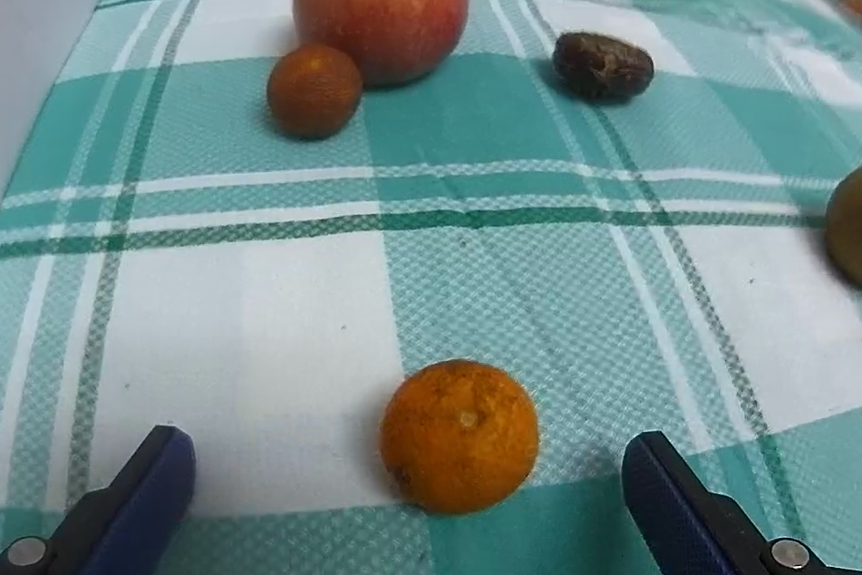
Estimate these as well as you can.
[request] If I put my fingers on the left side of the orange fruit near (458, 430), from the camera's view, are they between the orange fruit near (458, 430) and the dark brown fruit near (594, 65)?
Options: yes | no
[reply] no
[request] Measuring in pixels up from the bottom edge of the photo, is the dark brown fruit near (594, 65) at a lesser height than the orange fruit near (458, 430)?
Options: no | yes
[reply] no
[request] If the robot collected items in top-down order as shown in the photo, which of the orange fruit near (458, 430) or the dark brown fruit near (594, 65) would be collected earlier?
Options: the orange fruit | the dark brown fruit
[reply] the dark brown fruit
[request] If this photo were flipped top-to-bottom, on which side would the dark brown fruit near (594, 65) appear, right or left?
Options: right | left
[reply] right
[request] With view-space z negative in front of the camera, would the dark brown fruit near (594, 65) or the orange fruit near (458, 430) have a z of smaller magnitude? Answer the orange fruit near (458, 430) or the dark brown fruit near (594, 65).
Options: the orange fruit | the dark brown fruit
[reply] the orange fruit
